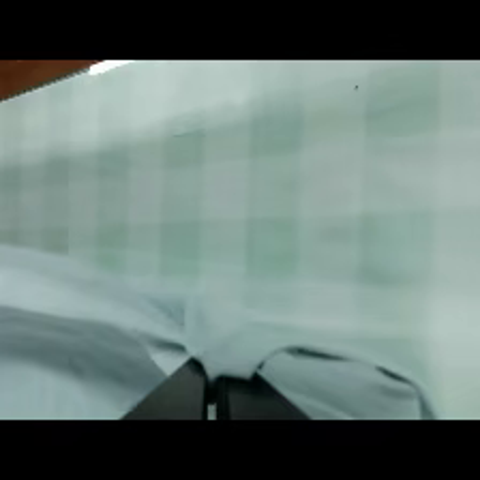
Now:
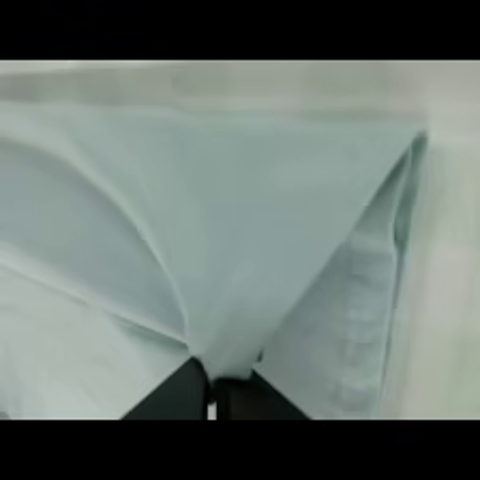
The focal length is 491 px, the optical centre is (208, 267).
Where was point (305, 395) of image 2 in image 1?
out of view
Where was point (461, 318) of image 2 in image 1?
out of view
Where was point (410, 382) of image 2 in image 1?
out of view
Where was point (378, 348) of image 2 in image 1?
out of view
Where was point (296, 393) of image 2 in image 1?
out of view
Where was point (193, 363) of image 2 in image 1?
on the gripper
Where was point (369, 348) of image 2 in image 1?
out of view
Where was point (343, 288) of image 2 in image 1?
out of view
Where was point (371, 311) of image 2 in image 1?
out of view
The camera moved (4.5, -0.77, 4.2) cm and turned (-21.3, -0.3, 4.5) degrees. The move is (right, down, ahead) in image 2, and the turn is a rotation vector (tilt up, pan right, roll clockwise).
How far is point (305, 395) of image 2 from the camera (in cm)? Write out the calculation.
Same point in image 1: out of view, so can't triangulate
Estimated depth ≈ 27.0 cm
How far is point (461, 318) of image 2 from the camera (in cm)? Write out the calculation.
Same point in image 1: out of view, so can't triangulate
Estimated depth ≈ 20.8 cm
